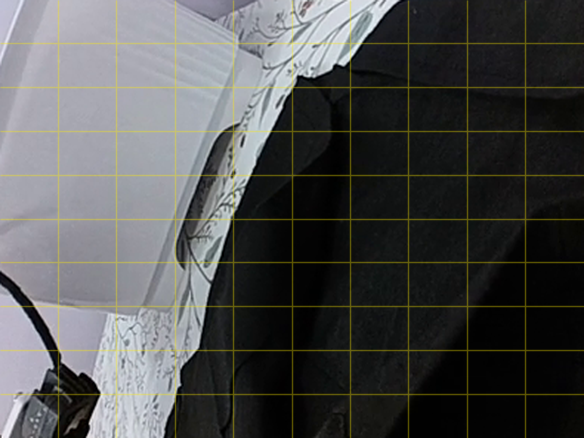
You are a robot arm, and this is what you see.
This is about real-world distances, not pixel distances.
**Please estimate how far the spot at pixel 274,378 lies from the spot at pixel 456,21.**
13.3 cm

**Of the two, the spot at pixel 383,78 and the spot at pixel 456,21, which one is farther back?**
the spot at pixel 383,78

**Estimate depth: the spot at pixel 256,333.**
17.1 cm

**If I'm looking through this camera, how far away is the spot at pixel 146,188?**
33.7 cm

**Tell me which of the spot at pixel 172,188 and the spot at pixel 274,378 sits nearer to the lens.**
the spot at pixel 274,378

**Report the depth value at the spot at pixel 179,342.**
34.5 cm

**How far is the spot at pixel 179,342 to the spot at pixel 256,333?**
19.2 cm

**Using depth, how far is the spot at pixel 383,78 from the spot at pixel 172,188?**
20.9 cm

